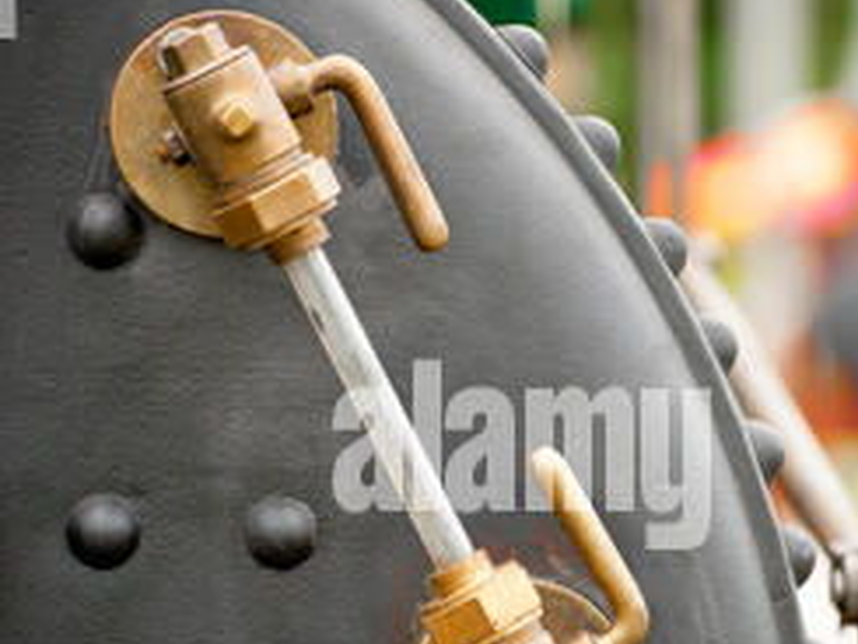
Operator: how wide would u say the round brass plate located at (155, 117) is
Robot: around 0.11 metres
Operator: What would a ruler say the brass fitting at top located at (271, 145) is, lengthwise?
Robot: around 0.16 metres
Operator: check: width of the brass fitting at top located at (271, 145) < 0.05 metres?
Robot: no
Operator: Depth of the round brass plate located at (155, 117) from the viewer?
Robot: around 1.49 metres
